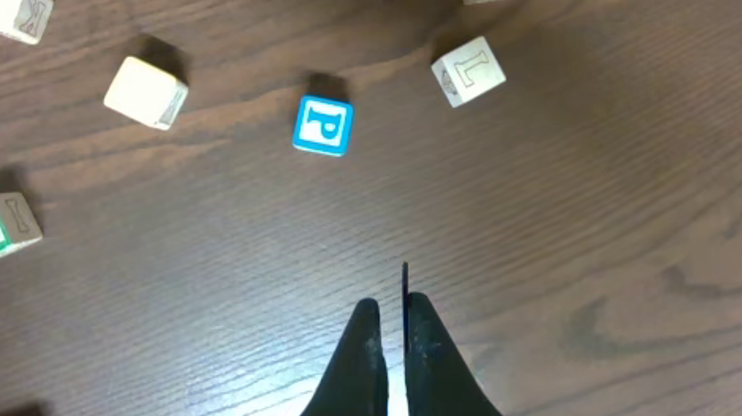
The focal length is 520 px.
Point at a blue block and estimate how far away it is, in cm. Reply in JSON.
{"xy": [325, 122], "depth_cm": 29.3}
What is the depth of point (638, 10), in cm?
35.7
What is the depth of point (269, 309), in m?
0.315
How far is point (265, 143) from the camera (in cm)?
32.0
